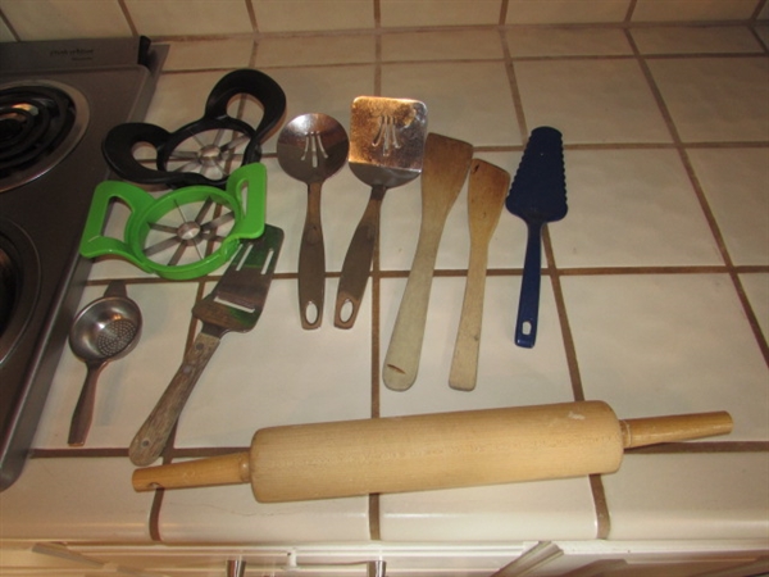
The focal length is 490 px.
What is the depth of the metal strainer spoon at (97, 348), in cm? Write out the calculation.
Edge pixels: (139, 307), (67, 443)
Physical size across the line of sight ≈ 14.3 cm
Apparent size = √((139 - 67)² + (443 - 307)²) = 154 px
Depth = focal length · physical size / apparent size = 490 · 14.3 / 154 = 45.5 cm
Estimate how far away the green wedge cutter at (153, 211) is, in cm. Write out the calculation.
Edge pixels: (81, 238), (265, 216)
Physical size across the line of sight ≈ 18.7 cm
Apparent size = √((265 - 81)² + (238 - 216)²) = 185 px
Depth = focal length · physical size / apparent size = 490 · 18.7 / 185 = 49.5 cm
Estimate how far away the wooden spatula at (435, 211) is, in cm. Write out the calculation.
Edge pixels: (451, 137), (400, 392)
Physical size across the line of sight ≈ 25.8 cm
Apparent size = √((451 - 400)² + (392 - 137)²) = 260 px
Depth = focal length · physical size / apparent size = 490 · 25.8 / 260 = 48.6 cm
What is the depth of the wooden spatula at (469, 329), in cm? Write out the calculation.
Edge pixels: (491, 163), (467, 390)
Physical size across the line of sight ≈ 22.4 cm
Apparent size = √((491 - 467)² + (390 - 163)²) = 228 px
Depth = focal length · physical size / apparent size = 490 · 22.4 / 228 = 48.1 cm
